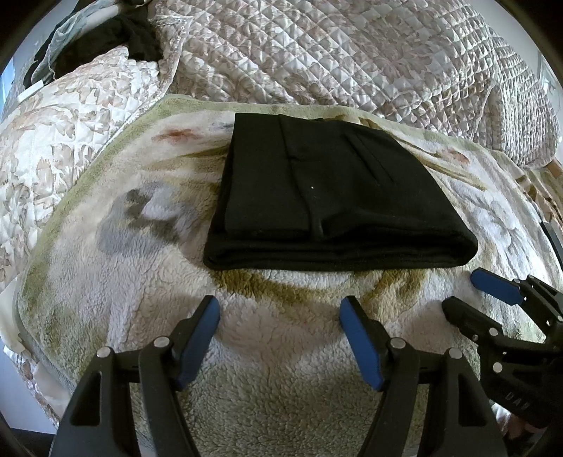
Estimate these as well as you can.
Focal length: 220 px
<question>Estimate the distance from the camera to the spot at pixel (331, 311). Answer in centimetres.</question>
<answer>12</answer>
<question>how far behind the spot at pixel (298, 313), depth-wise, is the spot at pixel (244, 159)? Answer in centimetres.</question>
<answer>5</answer>
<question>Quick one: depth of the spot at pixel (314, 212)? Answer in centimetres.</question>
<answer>13</answer>
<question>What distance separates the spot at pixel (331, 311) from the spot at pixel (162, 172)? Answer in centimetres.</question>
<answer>20</answer>
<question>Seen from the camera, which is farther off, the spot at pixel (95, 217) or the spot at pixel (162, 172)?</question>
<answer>spot at pixel (162, 172)</answer>
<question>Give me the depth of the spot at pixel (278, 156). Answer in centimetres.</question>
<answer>18</answer>
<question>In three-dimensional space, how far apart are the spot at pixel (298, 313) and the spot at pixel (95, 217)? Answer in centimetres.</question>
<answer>20</answer>
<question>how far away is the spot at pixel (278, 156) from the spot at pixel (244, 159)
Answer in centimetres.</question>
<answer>3</answer>
